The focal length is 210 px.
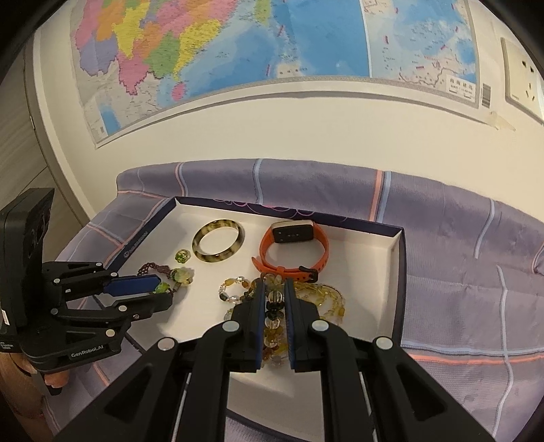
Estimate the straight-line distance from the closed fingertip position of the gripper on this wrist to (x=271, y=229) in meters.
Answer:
0.09

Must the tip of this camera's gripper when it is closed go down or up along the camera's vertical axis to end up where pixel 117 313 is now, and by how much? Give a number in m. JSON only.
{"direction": "down", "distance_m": 0.021}

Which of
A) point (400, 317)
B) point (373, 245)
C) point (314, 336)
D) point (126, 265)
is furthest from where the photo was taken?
point (126, 265)

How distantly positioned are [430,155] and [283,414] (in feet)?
0.96

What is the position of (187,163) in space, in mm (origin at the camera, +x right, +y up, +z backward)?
(-158, 133, -343)

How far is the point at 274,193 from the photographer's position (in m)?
0.29

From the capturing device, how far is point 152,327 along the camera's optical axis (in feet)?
0.56

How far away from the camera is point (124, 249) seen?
0.719ft

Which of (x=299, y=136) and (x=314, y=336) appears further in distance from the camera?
(x=299, y=136)

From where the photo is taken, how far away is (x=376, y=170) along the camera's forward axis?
0.725 feet

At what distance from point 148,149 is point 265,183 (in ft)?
1.00

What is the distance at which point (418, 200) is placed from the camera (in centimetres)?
20.2

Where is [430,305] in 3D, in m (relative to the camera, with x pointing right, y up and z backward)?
(0.138, -0.061, -0.137)

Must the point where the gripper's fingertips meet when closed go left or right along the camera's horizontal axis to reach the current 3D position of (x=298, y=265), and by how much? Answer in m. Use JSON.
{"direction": "right", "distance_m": 0.023}

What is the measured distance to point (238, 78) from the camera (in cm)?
21.0

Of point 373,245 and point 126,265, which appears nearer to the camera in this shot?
point 373,245

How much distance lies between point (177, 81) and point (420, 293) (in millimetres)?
418

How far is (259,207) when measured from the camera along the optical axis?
0.750 feet

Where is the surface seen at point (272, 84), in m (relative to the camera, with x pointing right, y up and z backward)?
(-0.001, 0.182, -0.203)

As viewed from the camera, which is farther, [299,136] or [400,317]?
[299,136]

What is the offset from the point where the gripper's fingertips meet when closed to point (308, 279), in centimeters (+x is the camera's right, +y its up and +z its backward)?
(2.9, -0.1, -4.6)

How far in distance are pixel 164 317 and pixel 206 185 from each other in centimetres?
23.3

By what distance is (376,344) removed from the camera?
63 mm

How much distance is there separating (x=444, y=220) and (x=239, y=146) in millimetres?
304

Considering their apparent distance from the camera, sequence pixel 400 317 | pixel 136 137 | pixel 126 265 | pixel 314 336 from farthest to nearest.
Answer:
pixel 136 137, pixel 126 265, pixel 400 317, pixel 314 336

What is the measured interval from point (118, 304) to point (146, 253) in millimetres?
126

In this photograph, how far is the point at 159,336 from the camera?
16.2cm
